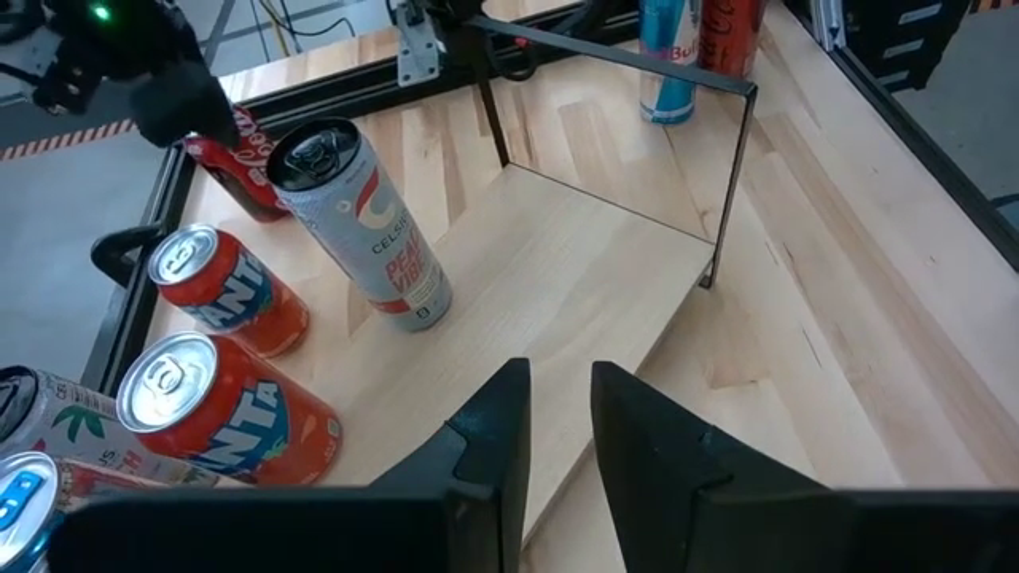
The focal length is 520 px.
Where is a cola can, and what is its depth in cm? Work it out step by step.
Location: (234, 166)
Opposite edges: (225, 187), (272, 140)
Apparent span = √((272 - 225)² + (187 - 140)²) = 66 px
Real span ≈ 6.3 cm
Depth = focal length × real span / apparent span = 520 × 6.3 / 66 = 49.6 cm
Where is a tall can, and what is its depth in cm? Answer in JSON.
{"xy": [327, 174], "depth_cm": 26.8}
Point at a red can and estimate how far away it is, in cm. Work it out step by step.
Location: (214, 279)
Opposite edges: (162, 242), (302, 336)
Apparent span = √((302 - 162)² + (336 - 242)²) = 169 px
Real span ≈ 12.8 cm
Depth = focal length × real span / apparent span = 520 × 12.8 / 169 = 39.4 cm
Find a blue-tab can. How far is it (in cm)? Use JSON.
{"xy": [663, 29], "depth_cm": 42.7}
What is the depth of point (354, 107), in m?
0.615
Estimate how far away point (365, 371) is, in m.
0.377
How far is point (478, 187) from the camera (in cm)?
51.9
